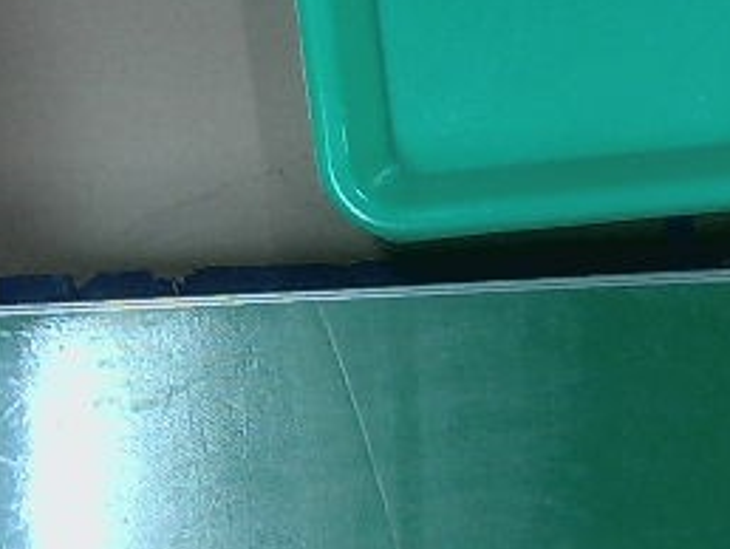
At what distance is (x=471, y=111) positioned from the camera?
455 millimetres

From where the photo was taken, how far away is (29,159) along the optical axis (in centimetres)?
49.1

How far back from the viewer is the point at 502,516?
15.79 inches

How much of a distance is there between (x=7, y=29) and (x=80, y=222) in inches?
2.82

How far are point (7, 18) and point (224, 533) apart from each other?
0.202m

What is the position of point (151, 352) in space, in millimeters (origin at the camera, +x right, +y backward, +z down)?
(-66, -414, 24)

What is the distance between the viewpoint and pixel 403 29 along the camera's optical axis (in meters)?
0.455

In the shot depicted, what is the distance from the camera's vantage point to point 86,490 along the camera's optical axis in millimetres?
424

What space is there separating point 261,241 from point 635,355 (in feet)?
0.502

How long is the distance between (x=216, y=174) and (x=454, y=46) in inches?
3.80

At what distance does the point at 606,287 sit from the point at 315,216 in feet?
0.419

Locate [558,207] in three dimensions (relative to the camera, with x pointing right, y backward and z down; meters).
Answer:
(0.064, -0.430, -0.022)

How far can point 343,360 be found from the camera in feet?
1.323

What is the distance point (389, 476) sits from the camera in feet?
1.332

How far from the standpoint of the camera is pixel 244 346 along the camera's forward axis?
1.340ft

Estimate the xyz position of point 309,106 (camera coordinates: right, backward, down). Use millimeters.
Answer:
(-18, -444, -56)

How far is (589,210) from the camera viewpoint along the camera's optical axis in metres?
0.428

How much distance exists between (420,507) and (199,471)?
70 mm
